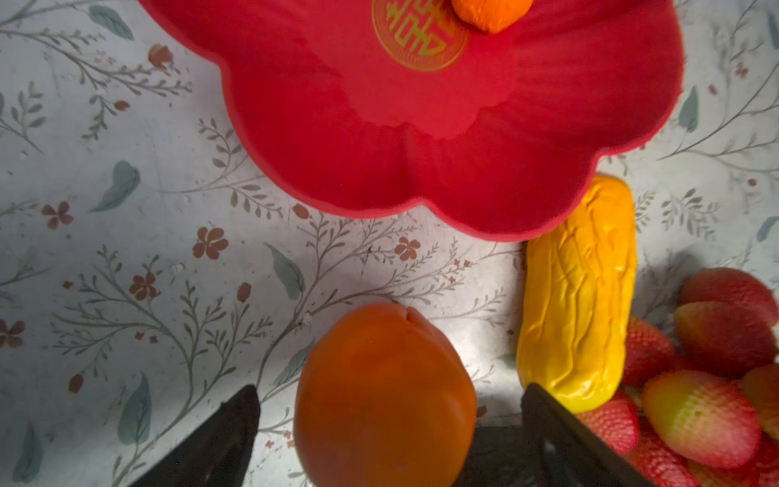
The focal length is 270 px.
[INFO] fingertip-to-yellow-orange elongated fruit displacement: right: 9 cm, up: 1 cm, forward: 5 cm
